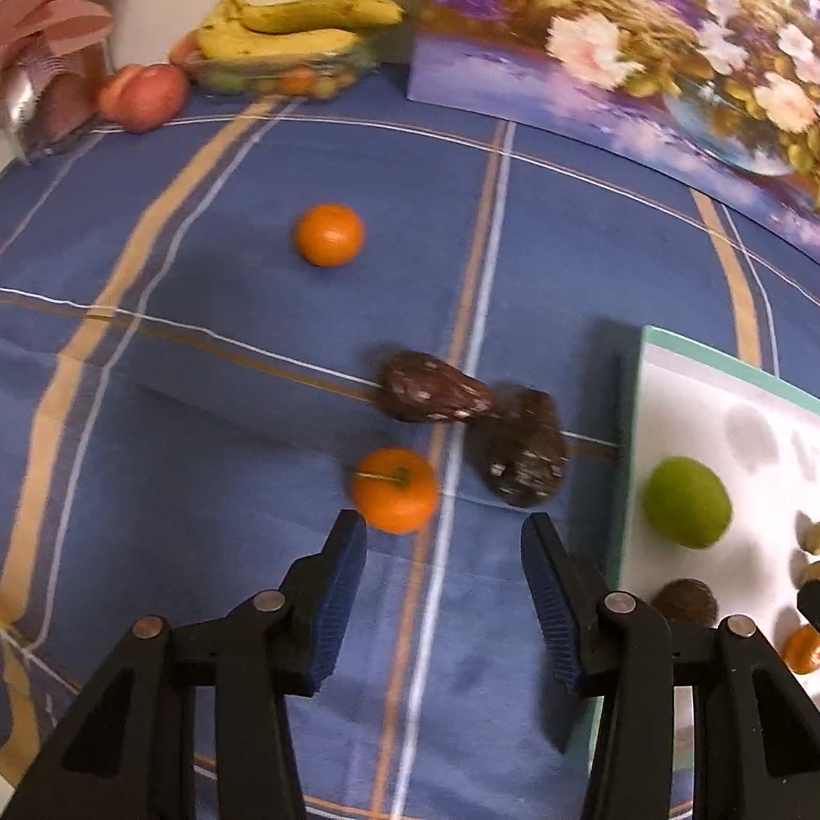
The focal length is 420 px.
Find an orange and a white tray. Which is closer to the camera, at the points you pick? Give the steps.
Orange: pixel (394, 488), depth ~ 16.1 cm
White tray: pixel (628, 462), depth ~ 18.3 cm
Comparison: 16.1 < 18.3
Closer to the camera: orange
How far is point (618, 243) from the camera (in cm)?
26.7
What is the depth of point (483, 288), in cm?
23.6
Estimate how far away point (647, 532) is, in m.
0.19
